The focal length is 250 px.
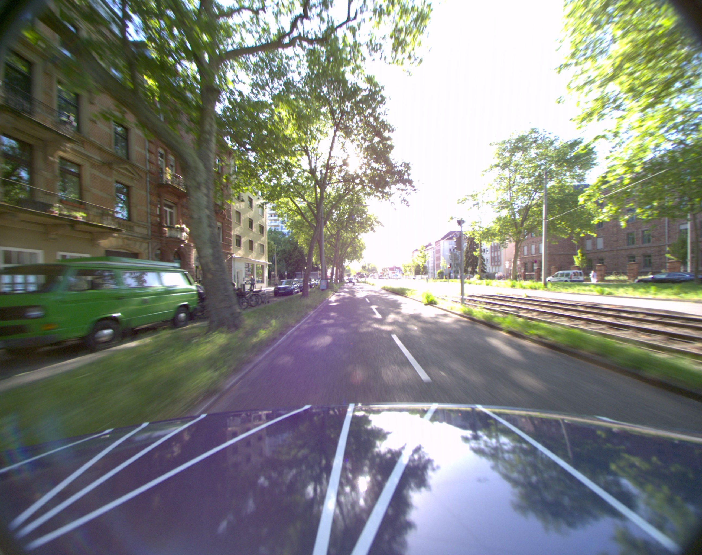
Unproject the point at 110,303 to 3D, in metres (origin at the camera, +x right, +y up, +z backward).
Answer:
(-5.28, -0.50, -5.38)

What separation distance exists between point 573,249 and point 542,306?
5031 centimetres

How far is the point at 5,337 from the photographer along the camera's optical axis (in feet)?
13.6

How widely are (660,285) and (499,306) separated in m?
18.4

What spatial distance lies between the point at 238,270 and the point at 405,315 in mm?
24904

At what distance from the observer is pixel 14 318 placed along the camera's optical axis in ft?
13.3

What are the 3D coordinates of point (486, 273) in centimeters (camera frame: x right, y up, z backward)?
(4072, 193, -7482)

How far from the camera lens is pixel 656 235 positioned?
36.6m

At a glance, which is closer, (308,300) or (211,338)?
(211,338)

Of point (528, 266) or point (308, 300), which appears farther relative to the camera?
point (528, 266)

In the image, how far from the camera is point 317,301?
15492 millimetres

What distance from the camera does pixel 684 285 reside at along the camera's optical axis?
17.7m

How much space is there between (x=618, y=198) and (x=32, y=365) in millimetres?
29451

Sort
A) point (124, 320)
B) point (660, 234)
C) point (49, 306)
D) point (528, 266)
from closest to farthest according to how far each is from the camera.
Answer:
1. point (49, 306)
2. point (124, 320)
3. point (660, 234)
4. point (528, 266)

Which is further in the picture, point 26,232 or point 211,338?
point 26,232

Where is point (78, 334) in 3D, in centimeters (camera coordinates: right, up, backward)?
(-523, -102, -471)

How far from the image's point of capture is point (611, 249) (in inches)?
1692

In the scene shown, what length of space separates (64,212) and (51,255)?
2.07m

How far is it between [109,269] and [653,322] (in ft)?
53.3

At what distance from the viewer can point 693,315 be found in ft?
30.5

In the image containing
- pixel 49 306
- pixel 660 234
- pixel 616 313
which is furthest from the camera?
pixel 660 234

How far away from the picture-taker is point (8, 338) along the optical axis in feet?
13.4

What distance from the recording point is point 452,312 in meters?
10.1
